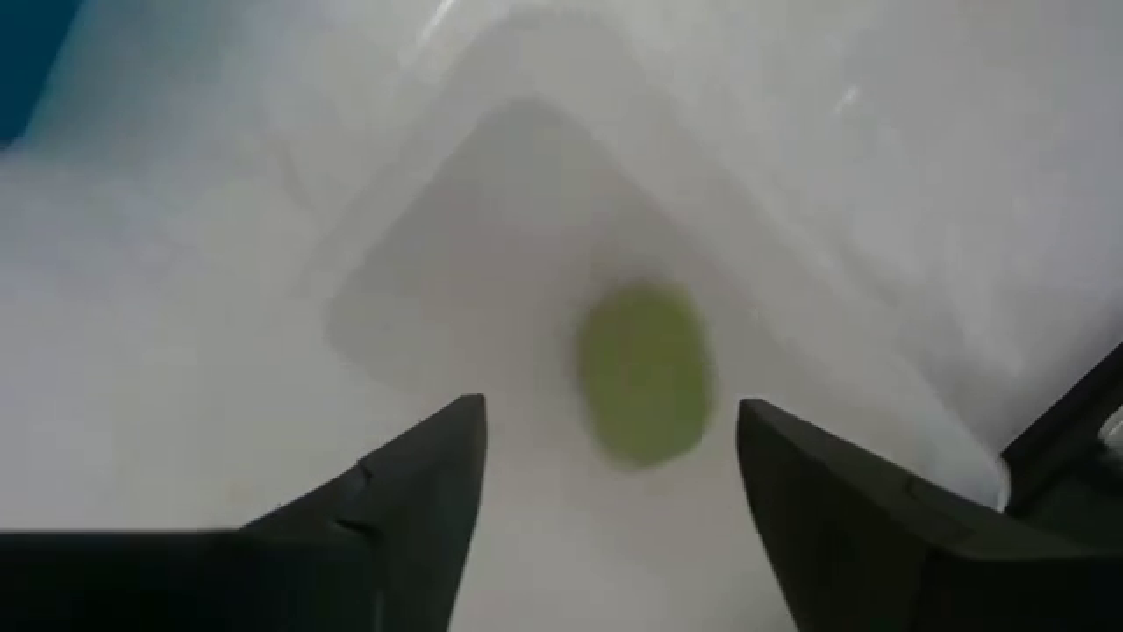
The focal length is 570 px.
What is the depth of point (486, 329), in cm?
19.6
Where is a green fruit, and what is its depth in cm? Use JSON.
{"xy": [641, 339], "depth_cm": 20.4}
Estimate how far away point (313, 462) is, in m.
0.205
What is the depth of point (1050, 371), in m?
0.228
